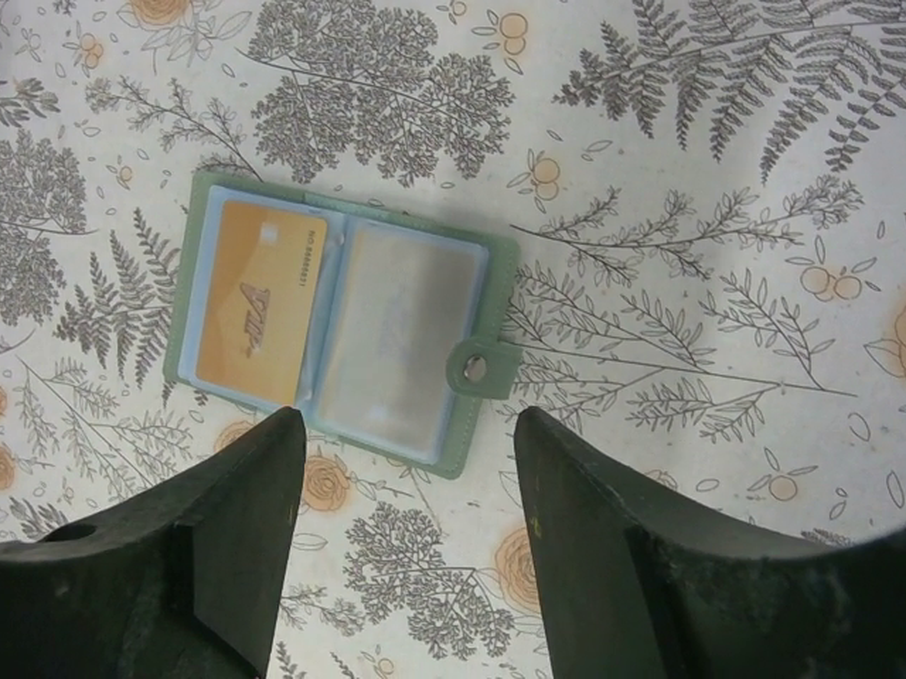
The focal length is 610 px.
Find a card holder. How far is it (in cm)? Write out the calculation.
Pixel: (341, 300)
Opposite edges: (319, 429), (372, 206)
Span in the image = √((372 − 319)² + (429 − 206)²) = 229 px
True span ≈ 10.1 cm
Depth = focal length × true span / span in the image = 610 × 10.1 / 229 = 26.9 cm
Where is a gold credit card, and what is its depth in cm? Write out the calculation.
Pixel: (271, 239)
Opposite edges: (243, 390), (276, 209)
Span in the image = √((276 − 243)² + (390 − 209)²) = 184 px
True span ≈ 8.4 cm
Depth = focal length × true span / span in the image = 610 × 8.4 / 184 = 27.8 cm
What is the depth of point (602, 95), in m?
0.235
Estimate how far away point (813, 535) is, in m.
0.222
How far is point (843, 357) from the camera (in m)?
0.215
